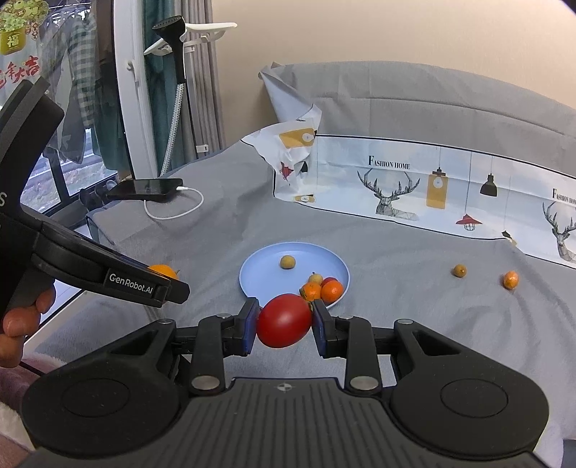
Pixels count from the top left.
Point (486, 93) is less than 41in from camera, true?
yes
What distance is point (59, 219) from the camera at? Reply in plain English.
Seen from the camera, point (59, 219) lies at a depth of 69.3in.
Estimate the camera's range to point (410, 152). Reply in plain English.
The range from the camera to point (410, 152) is 27.0in.
